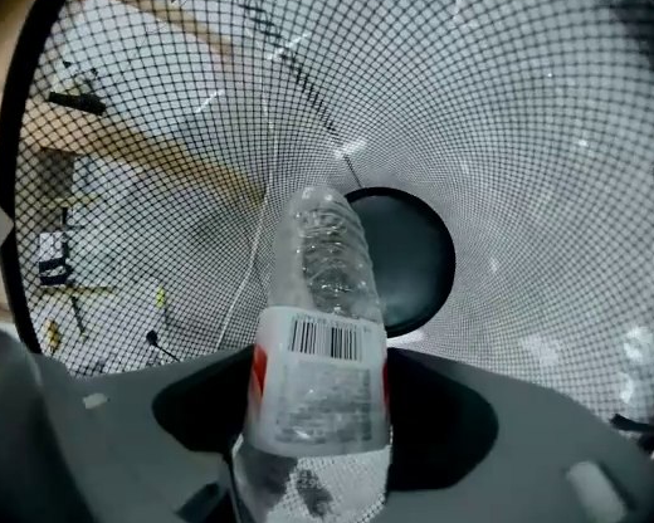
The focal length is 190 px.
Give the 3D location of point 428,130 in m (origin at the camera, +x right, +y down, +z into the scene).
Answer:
(0.135, -0.174, 0.205)

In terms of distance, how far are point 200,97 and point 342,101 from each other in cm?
34.6

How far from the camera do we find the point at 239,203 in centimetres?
29.5

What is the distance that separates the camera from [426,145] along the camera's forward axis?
0.689 ft

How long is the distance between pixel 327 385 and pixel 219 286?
334 mm

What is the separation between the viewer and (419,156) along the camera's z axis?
0.216m

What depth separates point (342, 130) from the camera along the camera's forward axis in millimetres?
237

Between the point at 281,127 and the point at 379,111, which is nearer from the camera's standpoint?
the point at 379,111

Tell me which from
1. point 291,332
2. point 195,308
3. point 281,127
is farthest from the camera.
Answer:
point 195,308

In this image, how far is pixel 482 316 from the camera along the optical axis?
21.4 cm

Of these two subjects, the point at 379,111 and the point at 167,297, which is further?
the point at 167,297

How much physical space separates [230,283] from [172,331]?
0.289m

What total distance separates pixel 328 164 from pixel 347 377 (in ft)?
0.831

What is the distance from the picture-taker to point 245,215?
29.4 centimetres

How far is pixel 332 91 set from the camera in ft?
0.753

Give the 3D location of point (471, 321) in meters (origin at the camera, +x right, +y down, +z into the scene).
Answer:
(0.197, 0.082, 0.220)

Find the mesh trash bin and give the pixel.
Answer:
(527,128)

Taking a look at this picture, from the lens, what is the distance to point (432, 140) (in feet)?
0.680
